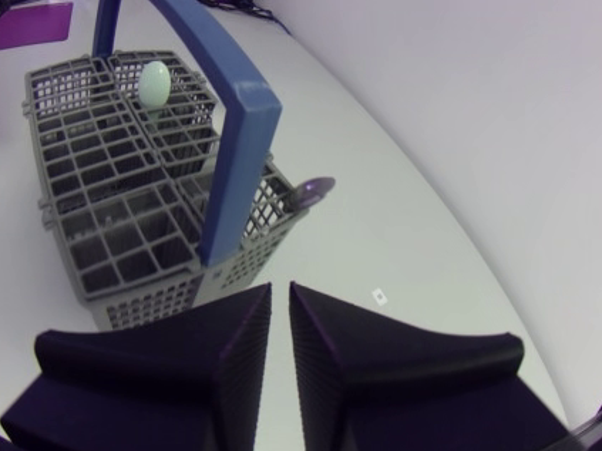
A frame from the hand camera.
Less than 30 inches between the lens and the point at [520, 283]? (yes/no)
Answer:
yes
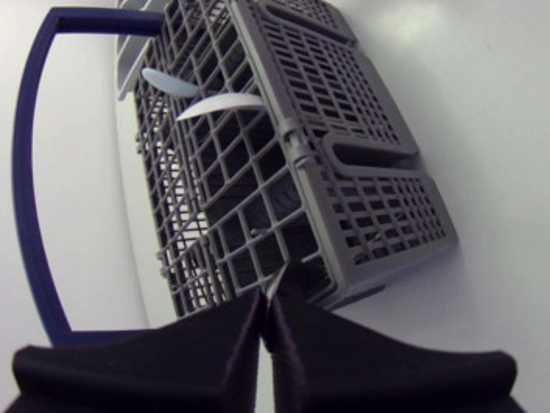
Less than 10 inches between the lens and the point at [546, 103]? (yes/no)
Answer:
yes
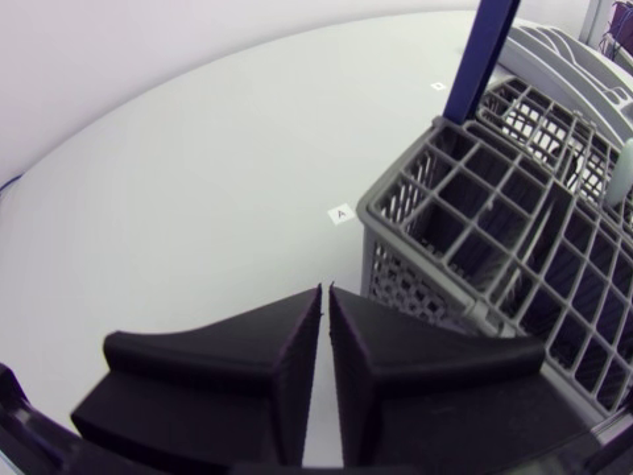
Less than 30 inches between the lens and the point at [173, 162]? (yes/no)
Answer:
yes
